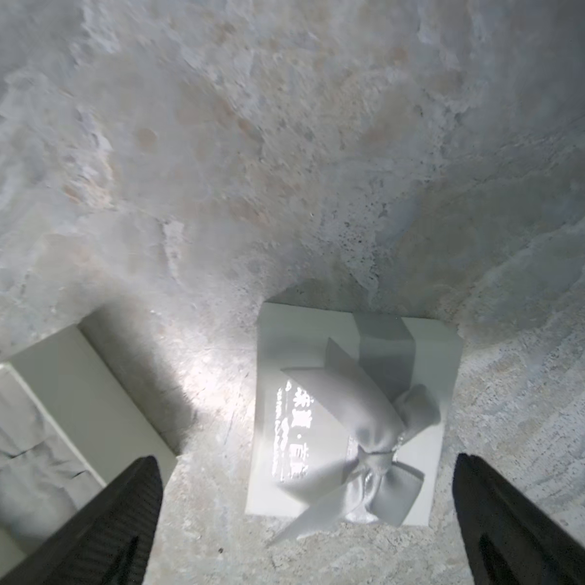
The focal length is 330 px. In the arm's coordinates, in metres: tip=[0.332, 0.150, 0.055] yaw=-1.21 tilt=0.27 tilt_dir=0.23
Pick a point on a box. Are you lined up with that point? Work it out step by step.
Box: pixel (404, 350)
Going straight down, the gripper lands at: (299, 424)
Error right in the image: about 0.036 m
Error up in the image: about 0.026 m
Image right, in the arm's axes = (cos(yaw), sin(yaw)) = (cos(-1.21), sin(-1.21)) = (0.353, -0.936)
Image up, in the arm's axes = (-sin(yaw), cos(yaw)) = (0.936, 0.353)
Move = error right * image right + error up * image up = 0.036 * (0.353, -0.936) + 0.026 * (0.936, 0.353) = (0.037, -0.025) m
New position = tip + move = (0.332, 0.150) + (0.037, -0.025) = (0.369, 0.125) m
Distance to move = sqrt(0.037^2 + (-0.025)^2) = 0.045 m
Lined up (within 0.02 m)? 0.045 >= 0.02, so no
